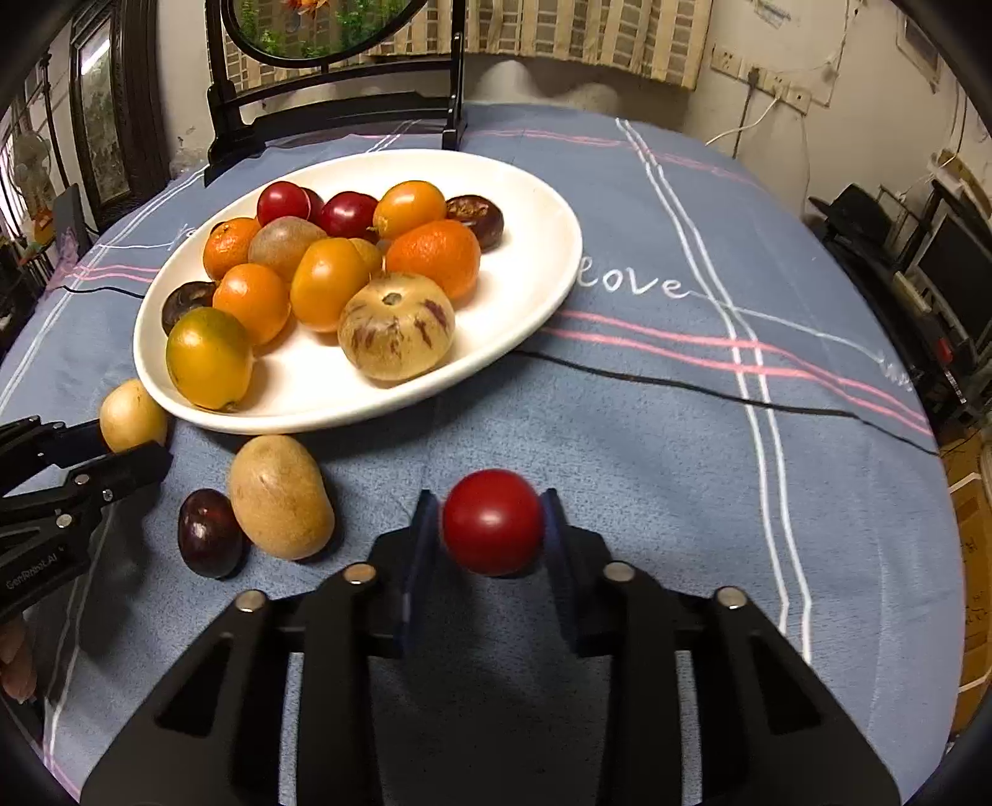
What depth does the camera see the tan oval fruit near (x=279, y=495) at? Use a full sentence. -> The tan oval fruit near (x=279, y=495) has a depth from the camera of 0.095m.
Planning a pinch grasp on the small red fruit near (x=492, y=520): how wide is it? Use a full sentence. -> The estimated width of the small red fruit near (x=492, y=520) is 0.030m.
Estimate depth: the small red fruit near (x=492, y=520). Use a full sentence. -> Judging by eye, the small red fruit near (x=492, y=520) is 0.102m from the camera.
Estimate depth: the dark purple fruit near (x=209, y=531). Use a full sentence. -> From the viewpoint of this photo, the dark purple fruit near (x=209, y=531) is 0.094m away.
